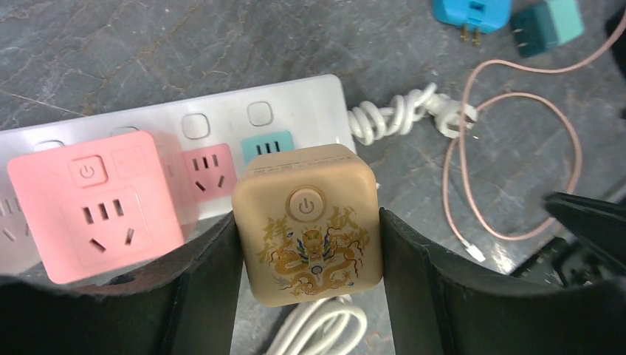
**Question:** Can you work out the 3D position of the white power strip relative to the camera? Please use x forward, y right, z down and give the numbers in centimeters.
**Answer:** [21.9, -1.4, -4.9]

